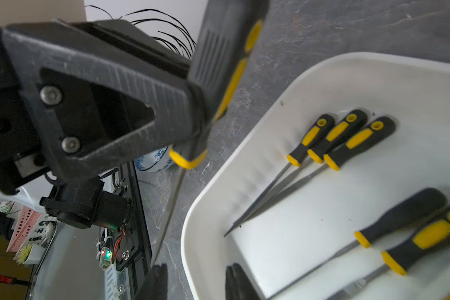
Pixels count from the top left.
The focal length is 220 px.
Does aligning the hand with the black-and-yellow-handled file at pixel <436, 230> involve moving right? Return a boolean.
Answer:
true
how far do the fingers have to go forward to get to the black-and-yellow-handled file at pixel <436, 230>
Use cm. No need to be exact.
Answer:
4 centimeters
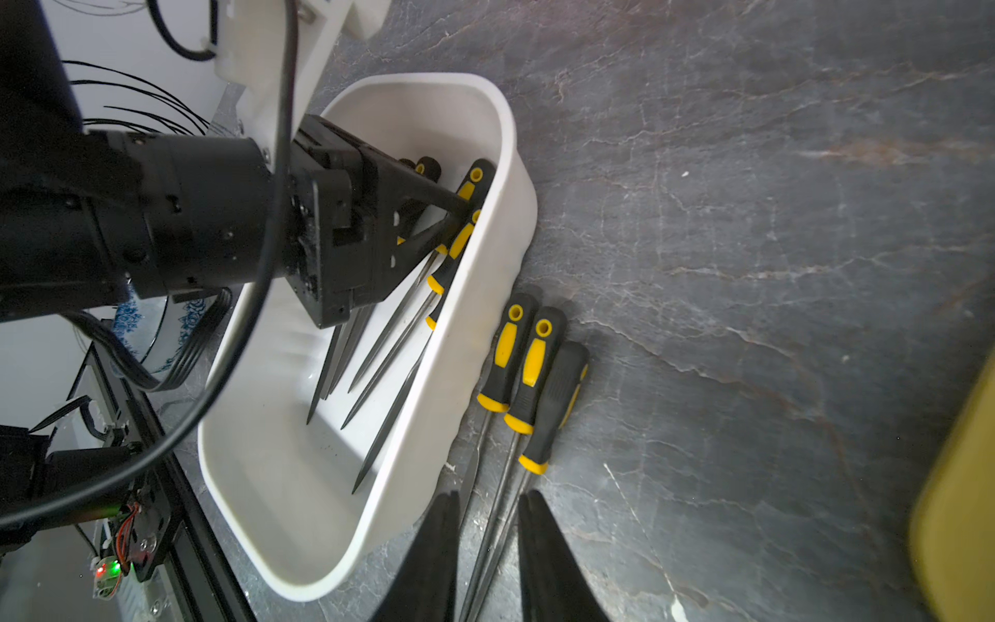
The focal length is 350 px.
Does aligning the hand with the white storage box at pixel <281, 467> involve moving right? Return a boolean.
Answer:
false
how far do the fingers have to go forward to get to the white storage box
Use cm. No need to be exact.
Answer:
10 centimeters
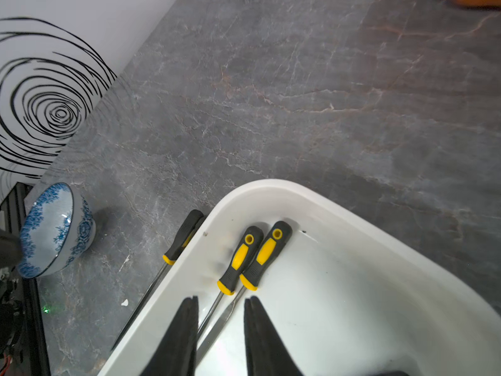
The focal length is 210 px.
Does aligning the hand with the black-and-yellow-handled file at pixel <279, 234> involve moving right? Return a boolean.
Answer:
true
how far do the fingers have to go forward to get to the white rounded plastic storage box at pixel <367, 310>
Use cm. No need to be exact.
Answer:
3 centimeters
